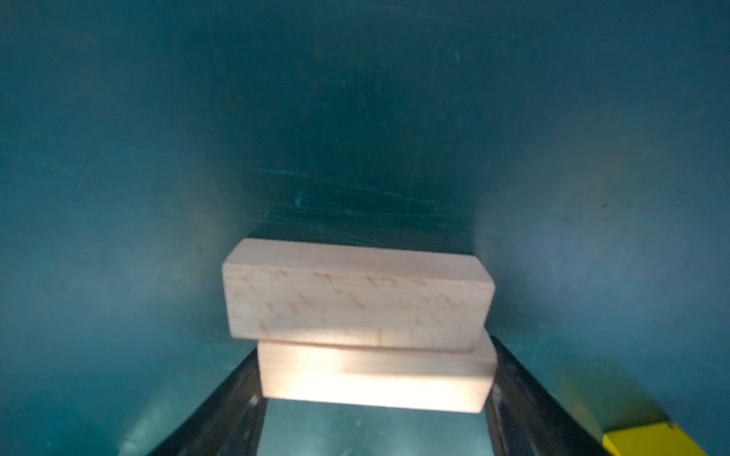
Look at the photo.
I need to move sideways to line up with the plank at (313, 293), and the move is 14 mm to the left.
